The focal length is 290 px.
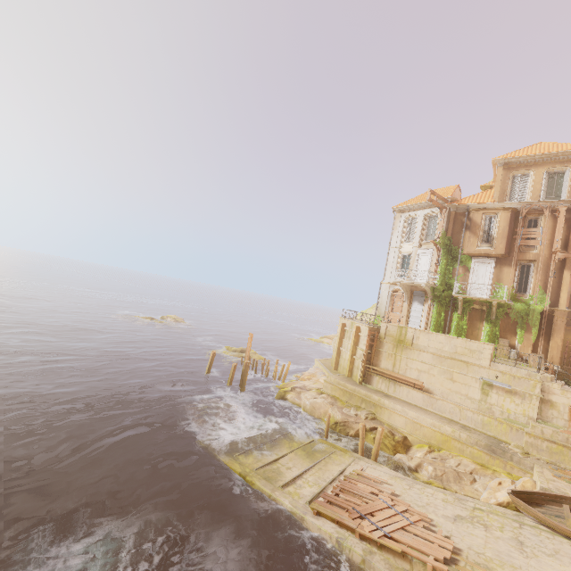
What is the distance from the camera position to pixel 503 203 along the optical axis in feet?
79.0

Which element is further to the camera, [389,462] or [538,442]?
[389,462]

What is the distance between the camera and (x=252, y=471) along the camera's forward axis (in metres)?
14.5

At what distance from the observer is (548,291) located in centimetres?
2167

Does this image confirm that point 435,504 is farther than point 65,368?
No

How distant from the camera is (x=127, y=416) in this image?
771 inches

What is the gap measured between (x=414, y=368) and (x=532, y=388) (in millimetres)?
6998

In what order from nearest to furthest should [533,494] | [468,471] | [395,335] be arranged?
[533,494]
[468,471]
[395,335]

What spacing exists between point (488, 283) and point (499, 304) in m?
2.08

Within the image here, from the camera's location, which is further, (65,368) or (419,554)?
(65,368)

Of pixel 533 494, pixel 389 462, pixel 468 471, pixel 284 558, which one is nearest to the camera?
pixel 284 558

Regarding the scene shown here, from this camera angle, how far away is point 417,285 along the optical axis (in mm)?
27781

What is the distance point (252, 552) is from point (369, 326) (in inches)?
704

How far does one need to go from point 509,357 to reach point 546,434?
731cm

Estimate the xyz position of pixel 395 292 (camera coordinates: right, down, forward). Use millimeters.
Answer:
(11572, 703, 29984)

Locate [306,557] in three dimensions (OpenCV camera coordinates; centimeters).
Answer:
(81, 1052, 1105)

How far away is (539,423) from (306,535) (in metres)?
15.1

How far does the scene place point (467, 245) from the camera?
25109 millimetres

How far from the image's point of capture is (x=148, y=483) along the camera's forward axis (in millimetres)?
13789

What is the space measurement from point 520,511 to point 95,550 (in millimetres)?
17894

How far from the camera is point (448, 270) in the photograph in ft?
85.5

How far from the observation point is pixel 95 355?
3092cm

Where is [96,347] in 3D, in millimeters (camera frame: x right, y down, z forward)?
(-22369, 7350, 33844)
